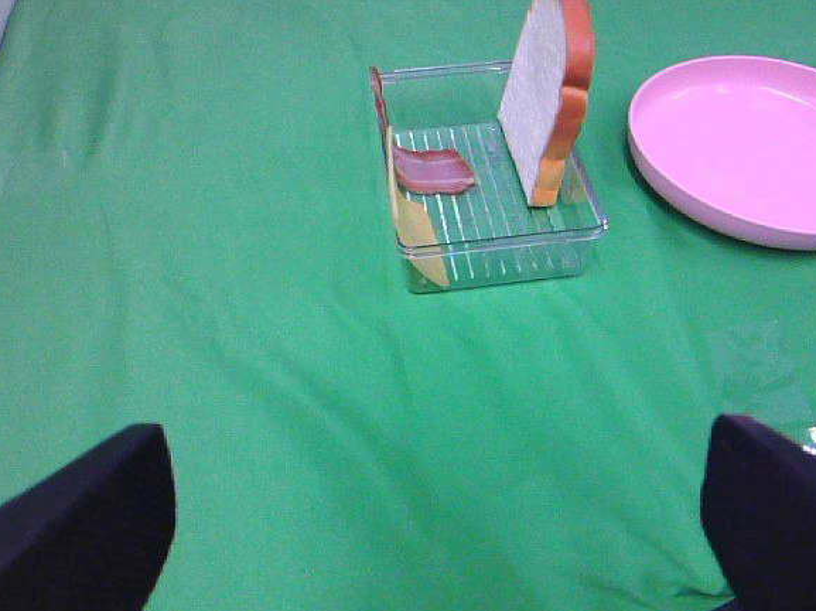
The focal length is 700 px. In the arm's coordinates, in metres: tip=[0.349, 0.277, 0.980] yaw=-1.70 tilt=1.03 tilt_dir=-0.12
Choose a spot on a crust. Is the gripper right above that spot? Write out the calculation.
Crust: at (576, 10)
Where the gripper would land: below the image
Error right in the image ≈ 0.087 m
Error up in the image ≈ 0.352 m
Image right, in the arm's axes = (cos(yaw), sin(yaw)) = (cos(-1.70), sin(-1.70)) = (-0.129, -0.992)
Image up, in the arm's axes = (-sin(yaw), cos(yaw)) = (0.992, -0.129)
Move = error right × image right + error up × image up = 0.087 × (-0.129, -0.992) + 0.352 × (0.992, -0.129) = (0.338, -0.132) m
New position = tip + move = (0.349, 0.277) + (0.338, -0.132) = (0.687, 0.145) m
Length of the move = √(0.338² + (-0.132)²) = 0.363 m
Lined up (within 0.02 m)? 0.363 ≥ 0.02, so no
